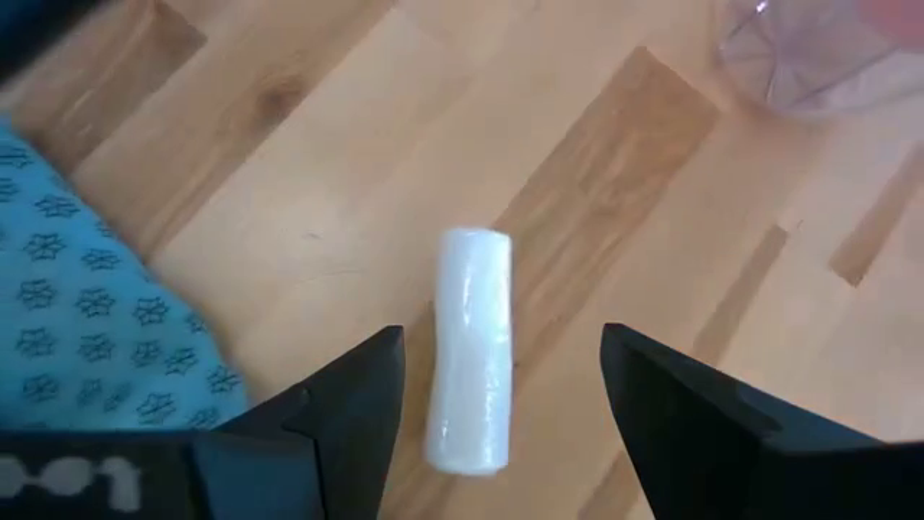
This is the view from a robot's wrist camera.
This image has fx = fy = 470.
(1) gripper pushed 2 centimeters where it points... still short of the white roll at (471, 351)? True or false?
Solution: True
